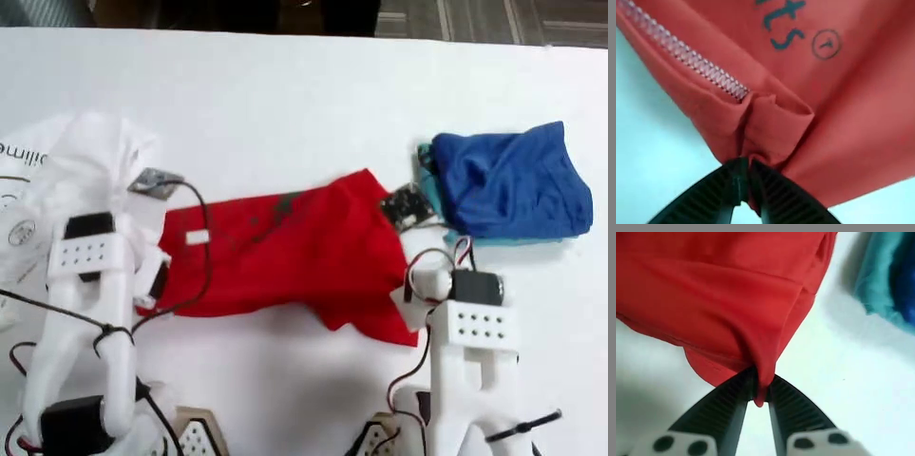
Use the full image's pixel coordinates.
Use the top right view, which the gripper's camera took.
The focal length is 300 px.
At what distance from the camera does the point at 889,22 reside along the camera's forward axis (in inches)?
5.84

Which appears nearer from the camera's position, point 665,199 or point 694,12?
point 694,12

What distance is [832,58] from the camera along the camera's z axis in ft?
0.504

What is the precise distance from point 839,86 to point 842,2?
0.040 meters

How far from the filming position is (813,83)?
0.510ft

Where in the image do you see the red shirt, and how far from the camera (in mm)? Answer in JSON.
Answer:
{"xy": [864, 98], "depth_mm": 149}

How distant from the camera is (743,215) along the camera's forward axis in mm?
181

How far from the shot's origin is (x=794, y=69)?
154 mm

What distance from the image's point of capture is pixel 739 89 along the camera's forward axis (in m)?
0.145

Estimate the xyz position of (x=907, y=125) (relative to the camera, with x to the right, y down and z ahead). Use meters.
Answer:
(0.072, 0.007, 0.152)

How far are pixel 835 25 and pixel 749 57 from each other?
0.045 metres

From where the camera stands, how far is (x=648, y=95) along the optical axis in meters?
0.153

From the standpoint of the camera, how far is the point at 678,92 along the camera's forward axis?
13.6 centimetres

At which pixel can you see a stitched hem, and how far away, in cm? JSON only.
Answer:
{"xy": [678, 48], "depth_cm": 13.5}

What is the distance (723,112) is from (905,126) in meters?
0.091

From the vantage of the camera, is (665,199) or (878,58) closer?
(878,58)

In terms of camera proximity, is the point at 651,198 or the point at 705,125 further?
the point at 651,198

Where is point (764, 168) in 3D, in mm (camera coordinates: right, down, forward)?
(-1, 24, 123)

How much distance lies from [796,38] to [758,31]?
19 mm
